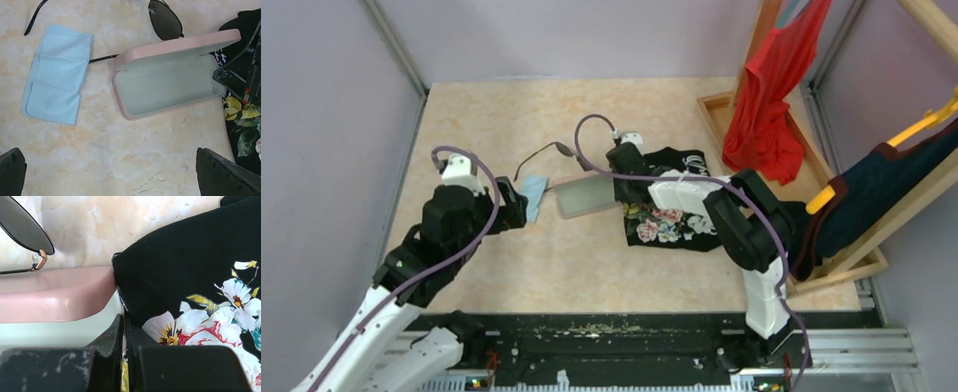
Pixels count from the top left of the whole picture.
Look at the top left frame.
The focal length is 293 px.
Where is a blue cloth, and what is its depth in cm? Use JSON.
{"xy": [57, 74], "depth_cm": 37.4}
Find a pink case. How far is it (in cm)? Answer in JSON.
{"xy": [170, 77], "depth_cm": 42.2}
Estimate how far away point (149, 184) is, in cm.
37.9
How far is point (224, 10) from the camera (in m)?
0.476
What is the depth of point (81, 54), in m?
0.391
